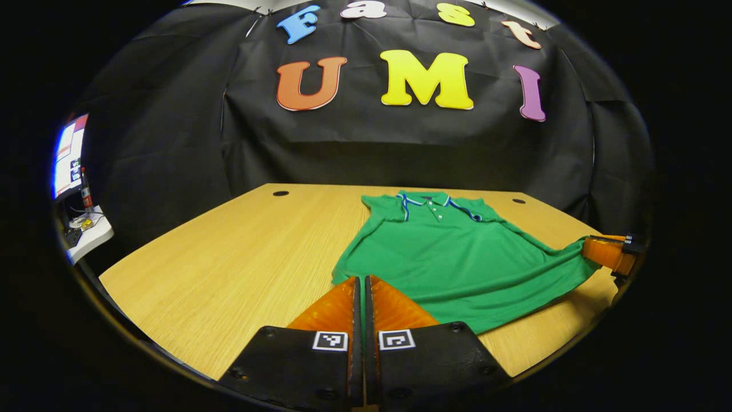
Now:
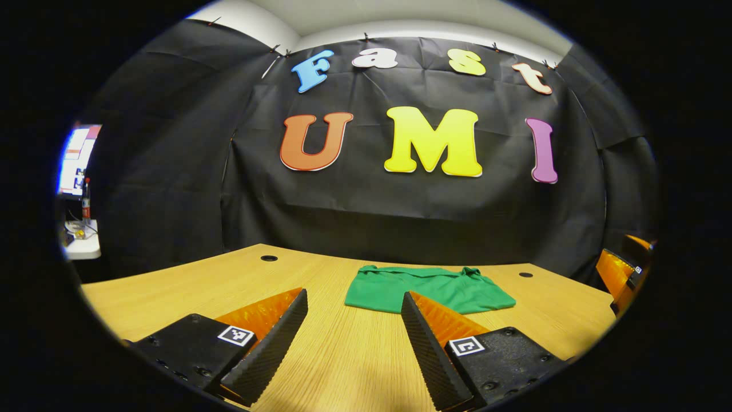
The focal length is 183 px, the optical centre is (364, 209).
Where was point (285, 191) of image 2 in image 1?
[286, 130]
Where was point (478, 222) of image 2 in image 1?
[470, 150]
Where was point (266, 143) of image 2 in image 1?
[260, 91]
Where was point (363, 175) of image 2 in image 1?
[361, 109]
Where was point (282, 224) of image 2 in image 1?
[287, 161]
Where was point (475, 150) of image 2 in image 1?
[466, 87]
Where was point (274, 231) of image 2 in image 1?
[279, 169]
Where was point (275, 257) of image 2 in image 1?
[286, 192]
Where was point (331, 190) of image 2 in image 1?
[333, 123]
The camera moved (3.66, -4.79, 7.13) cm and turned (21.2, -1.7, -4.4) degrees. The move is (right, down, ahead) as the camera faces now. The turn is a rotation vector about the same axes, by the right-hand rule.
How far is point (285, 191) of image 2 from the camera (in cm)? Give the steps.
Match in image 1: (286, 130)
Lens distortion: too large to triangulate
Estimated depth ≈ 65.1 cm
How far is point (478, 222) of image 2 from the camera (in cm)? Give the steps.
Match in image 1: (470, 150)
Lens distortion: too large to triangulate
Estimated depth ≈ 52.4 cm
